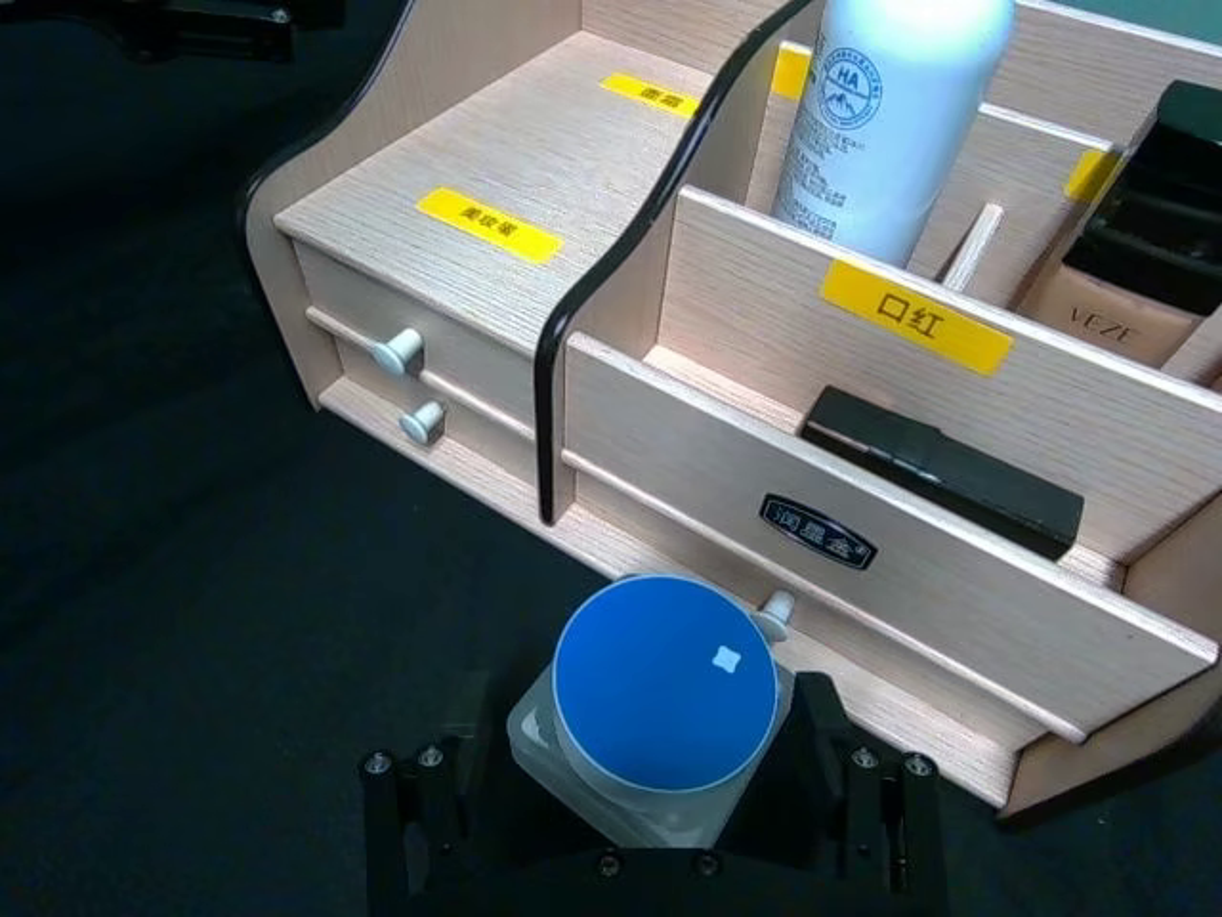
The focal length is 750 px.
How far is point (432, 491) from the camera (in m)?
0.269
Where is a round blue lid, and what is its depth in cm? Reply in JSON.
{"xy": [663, 694], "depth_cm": 17.5}
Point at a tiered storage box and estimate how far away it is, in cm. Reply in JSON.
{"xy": [480, 182], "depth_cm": 24.9}
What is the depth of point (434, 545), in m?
0.256
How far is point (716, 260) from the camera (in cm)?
22.1
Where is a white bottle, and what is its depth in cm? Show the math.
Location: (888, 115)
Endpoints: (807, 84), (964, 136)
Size in the image = √((964 − 807)² + (136 − 84)²) = 165 px
Actual size ≈ 4.1 cm
Depth = focal length × actual size ÷ size in the image = 750 × 4.1 ÷ 165 = 18.6 cm
